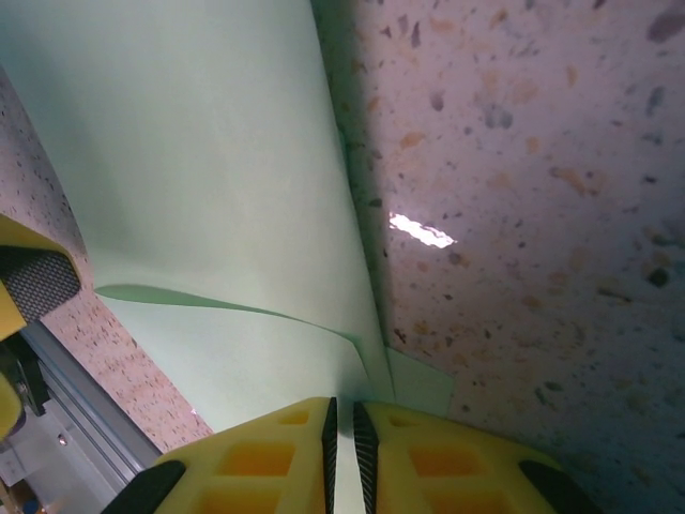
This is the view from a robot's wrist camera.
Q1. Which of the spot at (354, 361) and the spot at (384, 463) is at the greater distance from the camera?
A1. The spot at (354, 361)

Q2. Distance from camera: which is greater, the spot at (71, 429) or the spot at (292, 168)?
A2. The spot at (71, 429)

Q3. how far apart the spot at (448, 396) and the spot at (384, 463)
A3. 1.9 centimetres

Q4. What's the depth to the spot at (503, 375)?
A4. 6.7 centimetres

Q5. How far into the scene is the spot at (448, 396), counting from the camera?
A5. 7.6 centimetres

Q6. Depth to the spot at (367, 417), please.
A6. 7.9 centimetres

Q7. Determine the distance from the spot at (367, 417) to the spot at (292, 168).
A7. 4.8 centimetres

